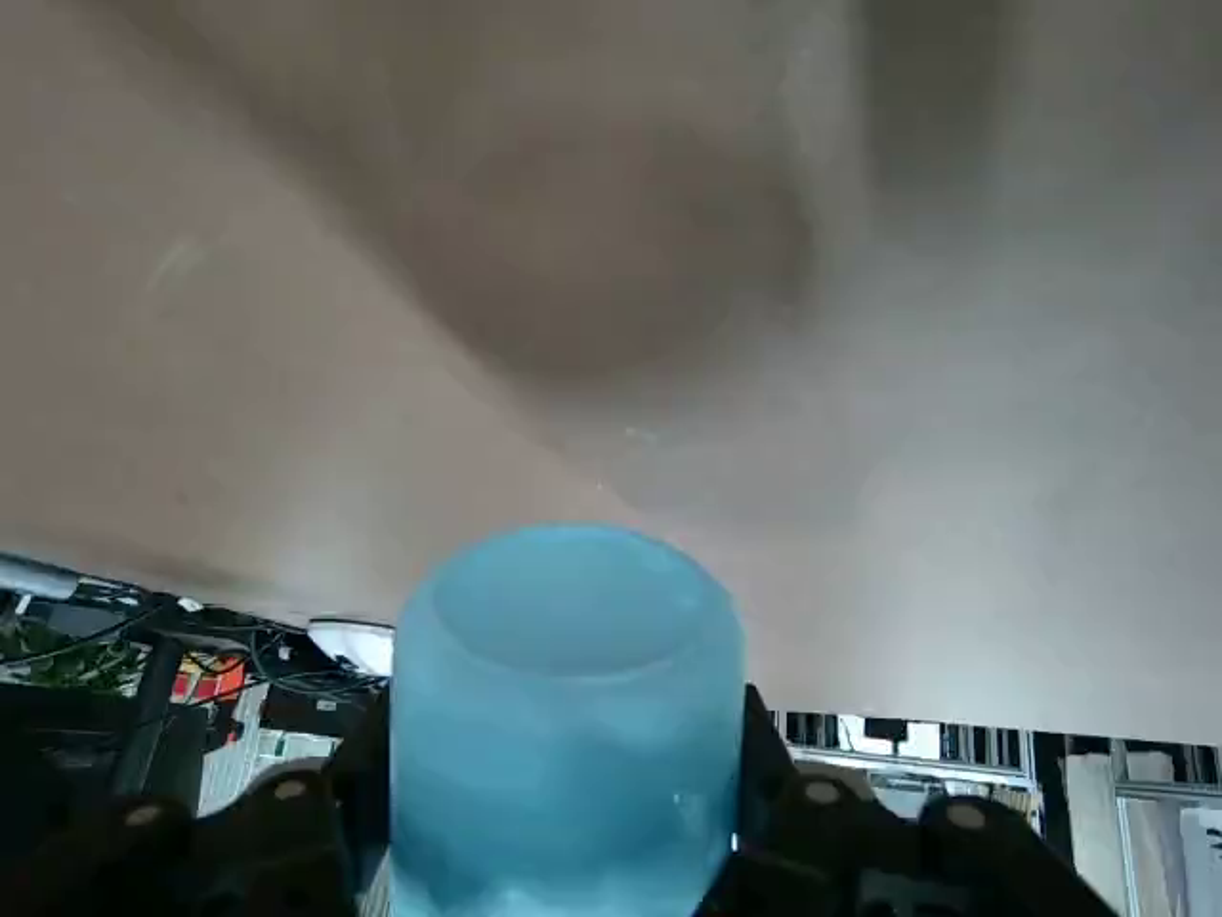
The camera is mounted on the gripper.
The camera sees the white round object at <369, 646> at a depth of 671mm.
